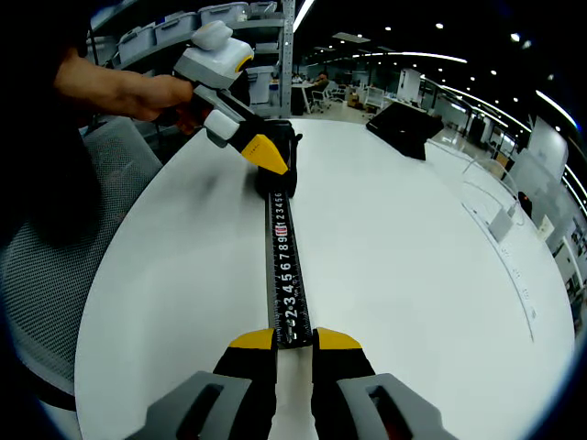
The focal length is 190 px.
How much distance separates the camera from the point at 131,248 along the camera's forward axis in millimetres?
170

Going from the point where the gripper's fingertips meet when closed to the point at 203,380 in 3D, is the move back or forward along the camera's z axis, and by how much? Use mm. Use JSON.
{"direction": "back", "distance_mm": 77}

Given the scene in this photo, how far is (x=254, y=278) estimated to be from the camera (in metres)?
0.16

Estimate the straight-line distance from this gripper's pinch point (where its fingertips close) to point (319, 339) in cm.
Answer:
3.8

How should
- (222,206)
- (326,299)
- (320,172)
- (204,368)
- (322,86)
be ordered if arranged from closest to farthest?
(204,368)
(326,299)
(222,206)
(320,172)
(322,86)

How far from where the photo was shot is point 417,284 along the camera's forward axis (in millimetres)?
159

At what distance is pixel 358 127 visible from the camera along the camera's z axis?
0.52m

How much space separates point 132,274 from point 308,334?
0.606ft

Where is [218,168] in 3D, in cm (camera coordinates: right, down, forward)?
(-13.1, -11.0, 29.8)

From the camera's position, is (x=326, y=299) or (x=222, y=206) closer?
(x=326, y=299)

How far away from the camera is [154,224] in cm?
20.0

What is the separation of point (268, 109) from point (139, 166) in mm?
827

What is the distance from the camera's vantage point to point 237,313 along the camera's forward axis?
137 mm

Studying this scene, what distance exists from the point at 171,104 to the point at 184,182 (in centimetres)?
14.2

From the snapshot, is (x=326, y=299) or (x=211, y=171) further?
(x=211, y=171)

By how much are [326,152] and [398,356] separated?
1.128ft

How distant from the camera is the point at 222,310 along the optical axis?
0.14 meters

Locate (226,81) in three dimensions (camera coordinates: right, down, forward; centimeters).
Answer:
(-8.5, -18.4, 17.0)

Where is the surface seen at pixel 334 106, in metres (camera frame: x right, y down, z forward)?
(0.951, -3.153, 4.045)

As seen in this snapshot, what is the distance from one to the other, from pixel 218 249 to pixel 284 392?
139 mm

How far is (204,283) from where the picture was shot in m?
0.15

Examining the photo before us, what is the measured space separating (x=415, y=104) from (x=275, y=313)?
557.7 cm

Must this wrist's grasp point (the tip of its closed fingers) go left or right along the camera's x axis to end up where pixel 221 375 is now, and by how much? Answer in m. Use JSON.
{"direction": "left", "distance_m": 0.032}

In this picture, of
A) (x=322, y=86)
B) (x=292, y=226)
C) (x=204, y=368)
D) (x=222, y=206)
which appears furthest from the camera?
(x=322, y=86)

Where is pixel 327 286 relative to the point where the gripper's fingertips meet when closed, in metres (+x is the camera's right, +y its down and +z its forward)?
(0.023, -0.017, 0.033)

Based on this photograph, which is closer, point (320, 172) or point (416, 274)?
point (416, 274)

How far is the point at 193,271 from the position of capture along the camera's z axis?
15.9 cm
